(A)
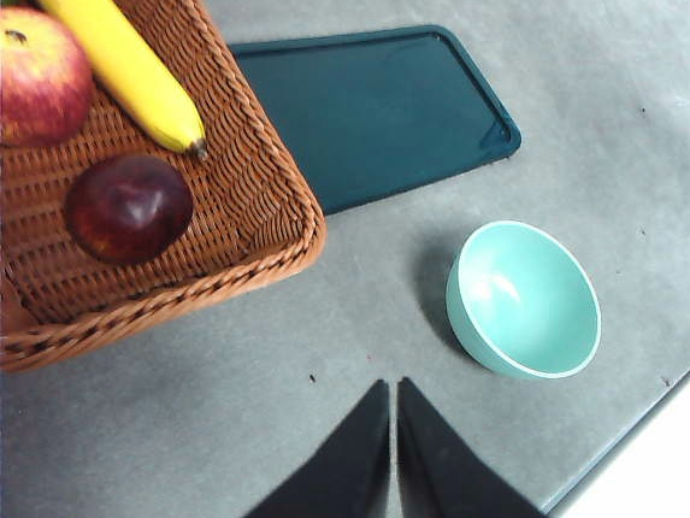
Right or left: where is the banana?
left
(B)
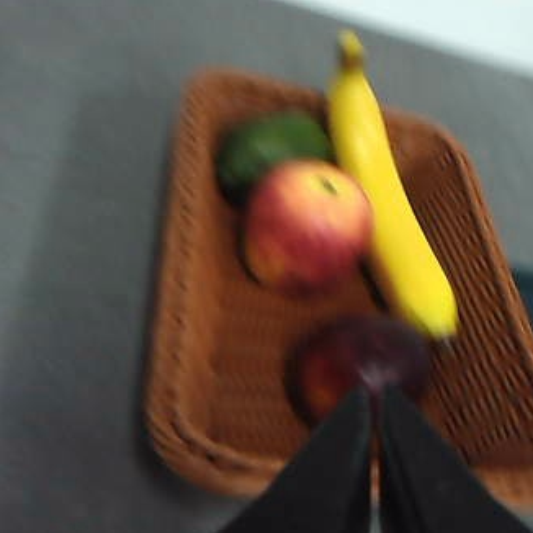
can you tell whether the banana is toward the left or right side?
right
